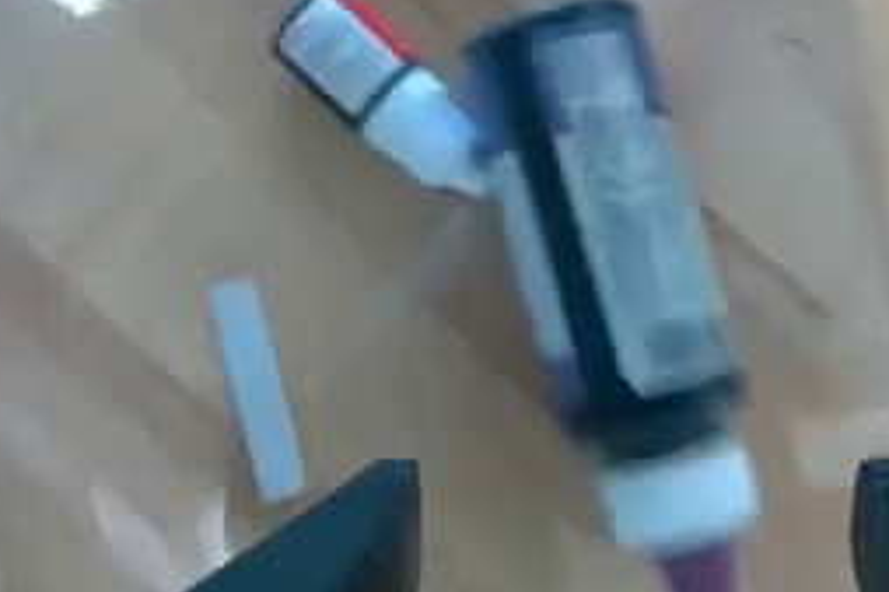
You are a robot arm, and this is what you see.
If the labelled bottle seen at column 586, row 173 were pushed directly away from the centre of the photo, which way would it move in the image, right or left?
Right.

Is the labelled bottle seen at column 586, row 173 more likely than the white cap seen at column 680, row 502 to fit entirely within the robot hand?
No.

